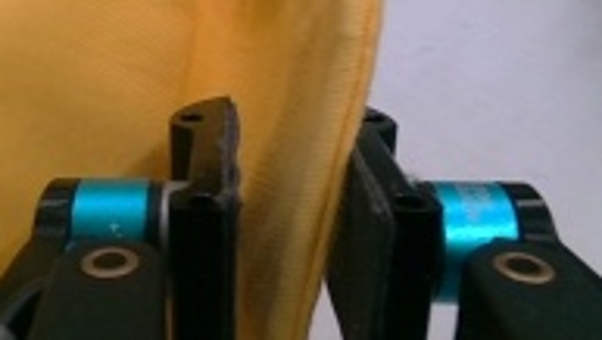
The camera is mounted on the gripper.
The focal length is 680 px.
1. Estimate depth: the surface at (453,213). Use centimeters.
8.4 cm.
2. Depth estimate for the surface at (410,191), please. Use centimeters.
8.4 cm.
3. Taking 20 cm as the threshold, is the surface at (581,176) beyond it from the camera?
Yes.
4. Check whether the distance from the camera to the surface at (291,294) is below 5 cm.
No.
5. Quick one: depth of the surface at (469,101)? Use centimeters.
34.4 cm.
